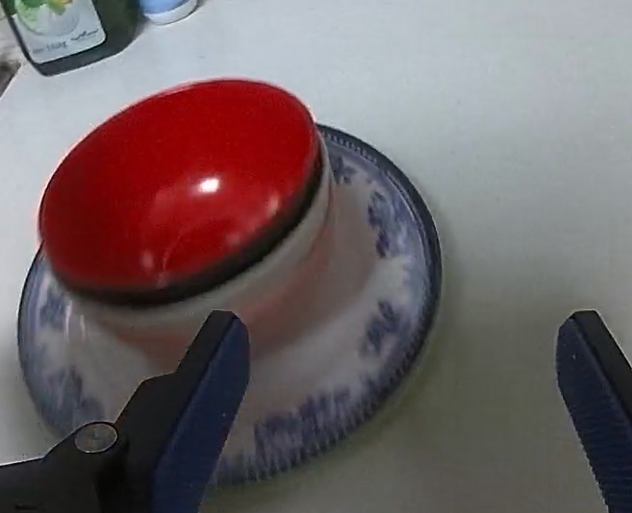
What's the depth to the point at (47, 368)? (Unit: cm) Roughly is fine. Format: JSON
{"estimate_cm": 26}

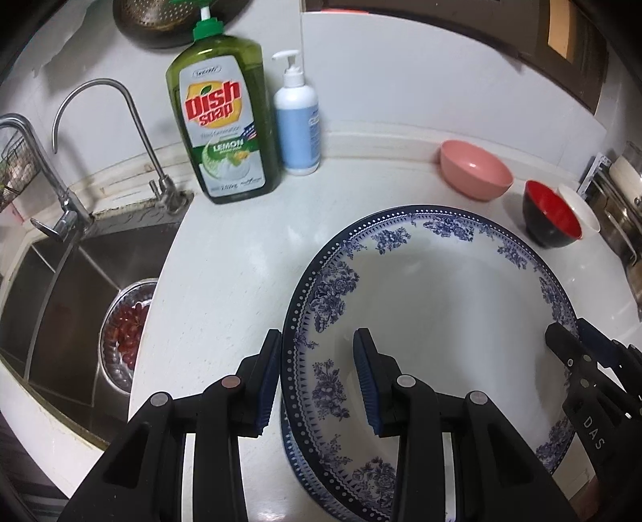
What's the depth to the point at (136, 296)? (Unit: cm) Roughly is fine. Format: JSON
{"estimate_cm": 40}

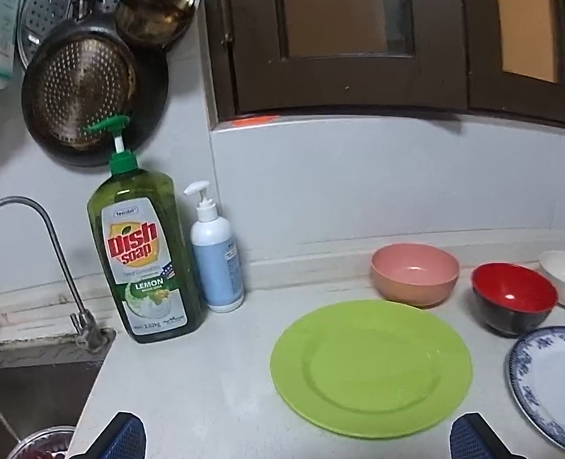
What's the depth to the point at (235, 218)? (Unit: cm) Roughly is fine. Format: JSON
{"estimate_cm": 54}

